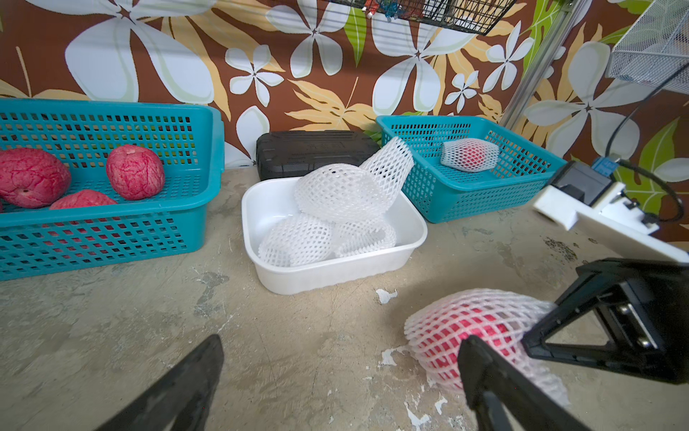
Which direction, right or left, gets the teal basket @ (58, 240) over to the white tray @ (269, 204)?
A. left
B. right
B
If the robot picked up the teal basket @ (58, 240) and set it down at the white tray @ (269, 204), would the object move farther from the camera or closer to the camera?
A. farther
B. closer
A
